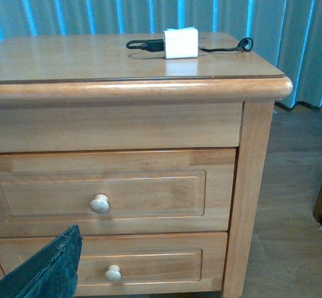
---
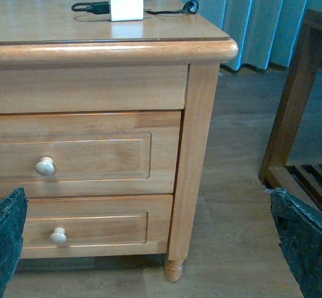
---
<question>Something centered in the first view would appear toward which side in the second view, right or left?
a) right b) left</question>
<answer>b</answer>
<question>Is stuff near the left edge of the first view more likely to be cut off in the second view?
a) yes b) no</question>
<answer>a</answer>
